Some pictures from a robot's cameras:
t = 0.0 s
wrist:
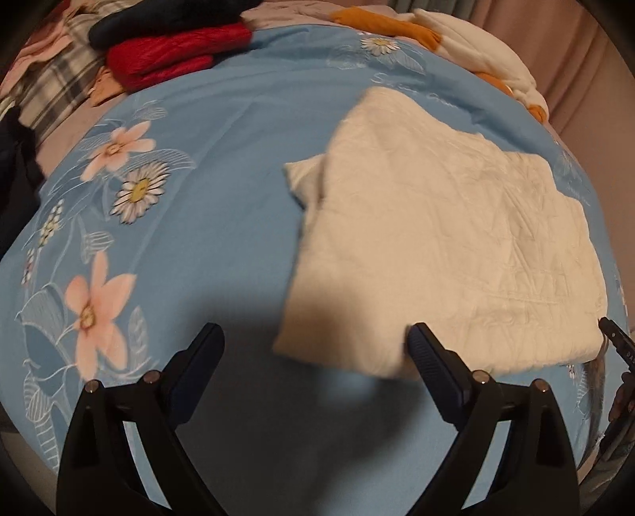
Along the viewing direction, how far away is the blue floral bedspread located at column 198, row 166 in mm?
186
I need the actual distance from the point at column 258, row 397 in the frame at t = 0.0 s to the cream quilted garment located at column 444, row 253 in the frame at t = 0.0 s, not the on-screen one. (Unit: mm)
137
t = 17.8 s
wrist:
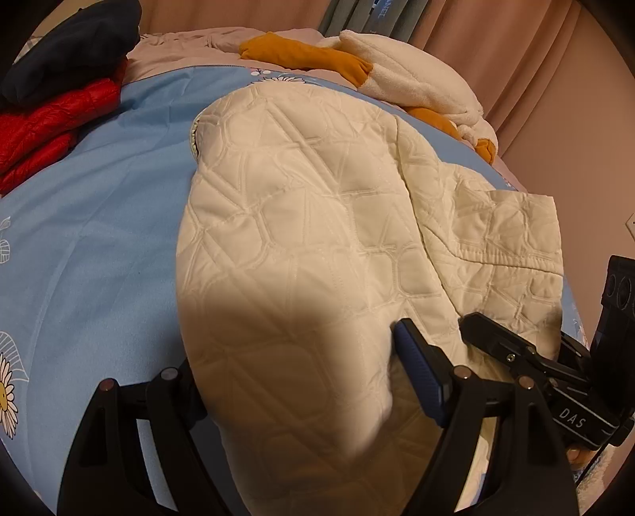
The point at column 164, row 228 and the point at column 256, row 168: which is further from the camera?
point at column 164, row 228
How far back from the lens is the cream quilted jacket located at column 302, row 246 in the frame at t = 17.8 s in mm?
87
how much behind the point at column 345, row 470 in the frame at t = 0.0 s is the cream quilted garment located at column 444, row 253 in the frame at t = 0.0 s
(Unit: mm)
39
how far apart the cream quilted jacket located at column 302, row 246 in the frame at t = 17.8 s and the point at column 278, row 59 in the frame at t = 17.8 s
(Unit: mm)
452
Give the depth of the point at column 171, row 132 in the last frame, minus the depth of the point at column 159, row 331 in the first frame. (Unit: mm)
112
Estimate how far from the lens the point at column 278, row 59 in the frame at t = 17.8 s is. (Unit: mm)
334
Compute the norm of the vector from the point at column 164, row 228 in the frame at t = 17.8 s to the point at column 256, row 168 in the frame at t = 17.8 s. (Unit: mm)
142
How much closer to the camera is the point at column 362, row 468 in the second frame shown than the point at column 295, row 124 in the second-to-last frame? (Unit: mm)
163
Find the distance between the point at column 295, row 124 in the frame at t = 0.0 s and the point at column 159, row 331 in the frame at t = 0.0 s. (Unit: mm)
229
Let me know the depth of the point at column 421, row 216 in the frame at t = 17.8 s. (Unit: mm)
152
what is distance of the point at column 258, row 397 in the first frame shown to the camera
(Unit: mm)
116
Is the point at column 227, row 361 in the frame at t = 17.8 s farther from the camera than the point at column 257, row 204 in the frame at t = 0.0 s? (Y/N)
N
